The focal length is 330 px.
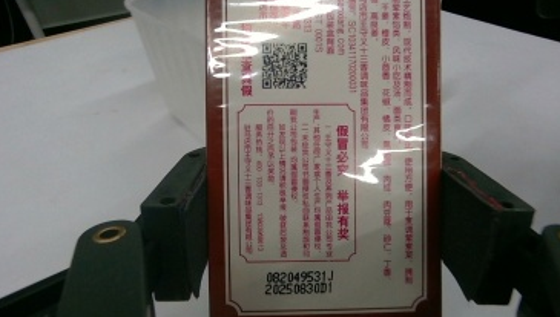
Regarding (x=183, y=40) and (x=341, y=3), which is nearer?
(x=341, y=3)

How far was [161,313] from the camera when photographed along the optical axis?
167mm

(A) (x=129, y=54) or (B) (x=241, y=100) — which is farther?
(A) (x=129, y=54)

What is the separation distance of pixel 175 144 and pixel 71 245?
0.317ft

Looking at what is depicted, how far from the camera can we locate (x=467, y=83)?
13.07 inches

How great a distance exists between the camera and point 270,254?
0.248 ft

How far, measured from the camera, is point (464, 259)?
2.82 inches

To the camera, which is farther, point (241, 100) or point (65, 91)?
point (65, 91)

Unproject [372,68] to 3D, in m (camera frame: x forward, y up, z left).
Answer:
(0.073, 0.020, -0.021)

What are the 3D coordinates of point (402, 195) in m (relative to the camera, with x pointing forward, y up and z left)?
(0.075, -0.008, -0.028)

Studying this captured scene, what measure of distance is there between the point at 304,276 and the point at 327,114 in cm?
3.7

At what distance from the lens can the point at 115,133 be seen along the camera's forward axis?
0.871 ft

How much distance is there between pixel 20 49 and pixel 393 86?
0.44m

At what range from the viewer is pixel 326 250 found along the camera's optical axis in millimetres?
75

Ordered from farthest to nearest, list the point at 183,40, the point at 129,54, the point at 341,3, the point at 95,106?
1. the point at 129,54
2. the point at 95,106
3. the point at 183,40
4. the point at 341,3

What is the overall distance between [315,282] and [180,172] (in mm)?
41

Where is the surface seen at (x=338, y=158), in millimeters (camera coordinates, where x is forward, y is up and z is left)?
(74, 0, -13)

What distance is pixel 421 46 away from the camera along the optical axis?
0.07 meters

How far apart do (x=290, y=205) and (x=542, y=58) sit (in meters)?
0.45

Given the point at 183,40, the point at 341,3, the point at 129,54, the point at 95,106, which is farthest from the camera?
the point at 129,54

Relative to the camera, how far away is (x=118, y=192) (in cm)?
22.3

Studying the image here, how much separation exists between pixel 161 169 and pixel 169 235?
0.18 metres

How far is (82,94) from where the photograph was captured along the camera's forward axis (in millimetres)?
305
